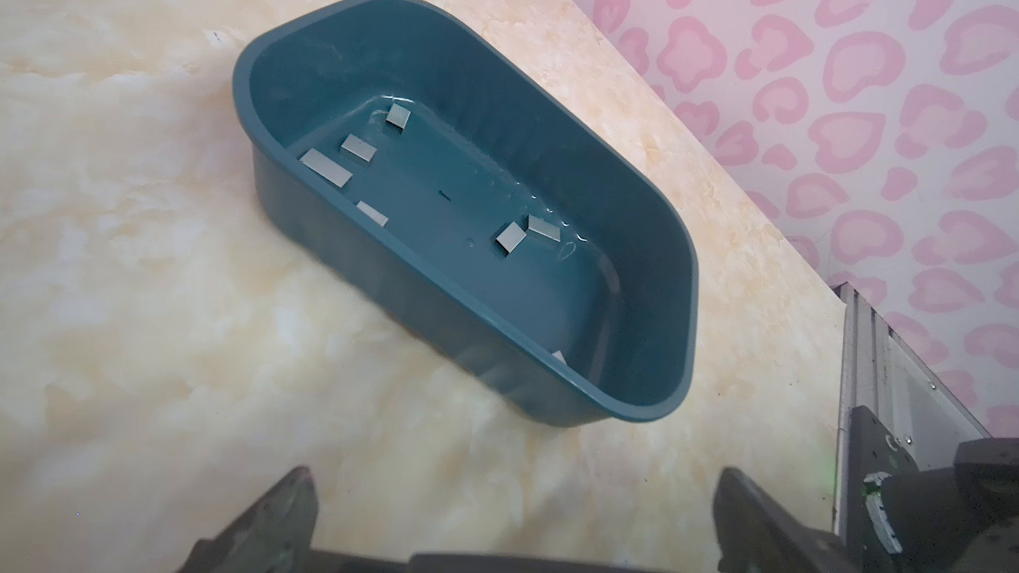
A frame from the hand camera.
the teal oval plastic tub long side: 24.1 centimetres
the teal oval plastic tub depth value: 28.4 centimetres
